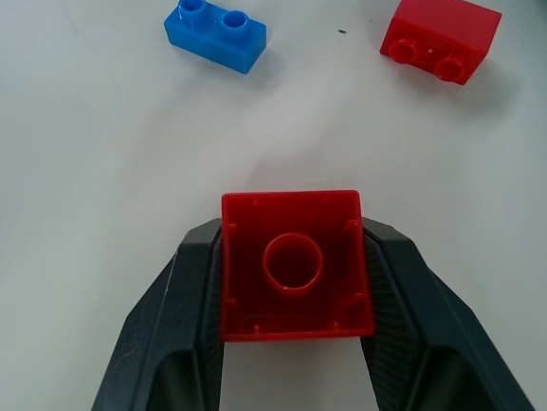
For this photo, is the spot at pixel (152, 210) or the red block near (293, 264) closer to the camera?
red block near (293, 264)
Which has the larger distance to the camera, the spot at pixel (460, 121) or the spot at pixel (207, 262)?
spot at pixel (460, 121)
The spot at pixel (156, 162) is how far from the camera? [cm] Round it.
12
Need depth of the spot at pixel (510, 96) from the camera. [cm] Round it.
14
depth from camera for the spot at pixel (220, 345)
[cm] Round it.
7
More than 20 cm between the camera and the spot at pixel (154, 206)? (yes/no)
No.
